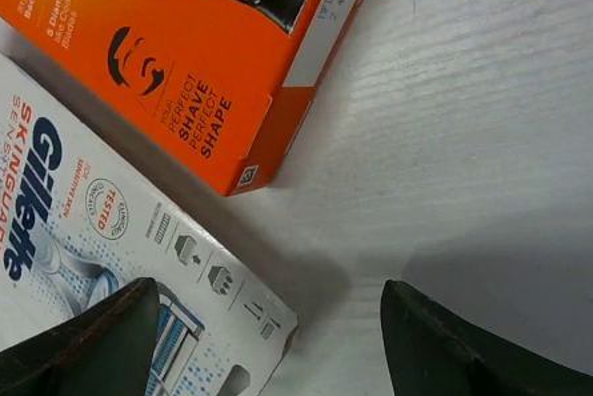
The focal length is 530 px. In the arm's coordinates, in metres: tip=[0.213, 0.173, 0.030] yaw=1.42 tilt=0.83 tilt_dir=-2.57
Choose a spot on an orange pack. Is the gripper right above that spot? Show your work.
Orange pack: pixel (200, 12)
Spot straight below the gripper: (314, 254)
Gap right in the picture ≈ -0.024 m
Gap up in the picture ≈ 0.073 m
Picture right, in the arm's axes = (cos(yaw), sin(yaw)) = (cos(1.42), sin(1.42)) = (0.150, 0.989)
Picture up, in the arm's axes = (-sin(yaw), cos(yaw)) = (-0.989, 0.150)
Move = gap right × picture right + gap up × picture up = -0.024 × (0.150, 0.989) + 0.073 × (-0.989, 0.150) = (-0.076, -0.013) m
Target = tip + move = (0.213, 0.173) + (-0.076, -0.013) = (0.137, 0.160) m
Length of the move = √((-0.076)² + (-0.013)²) = 0.077 m
Lined up (within 0.02 m)? 0.077 ≥ 0.02, so no
